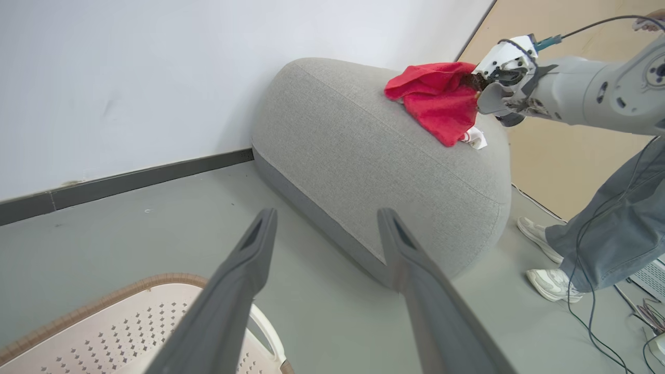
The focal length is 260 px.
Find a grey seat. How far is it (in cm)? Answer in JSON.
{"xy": [363, 150], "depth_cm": 45.6}
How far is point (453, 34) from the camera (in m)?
1.291
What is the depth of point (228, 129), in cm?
61.4
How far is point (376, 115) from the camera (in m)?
0.452
